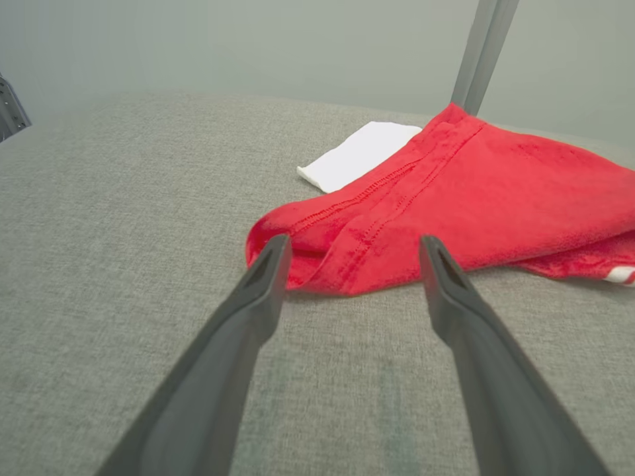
the surface at (388, 406)–the surface at (315, 86) distance: 635 mm
distance from the surface at (421, 330) to the surface at (608, 208): 143 mm
distance from camera to the surface at (613, 187): 210 mm
farther object (the surface at (11, 106) | the surface at (421, 330)): the surface at (11, 106)
farther from camera (the surface at (608, 208) vs the surface at (315, 86)): the surface at (315, 86)
the surface at (613, 187)–the surface at (11, 106) distance: 1077 mm
the surface at (288, 26) depth (from camera): 575 mm
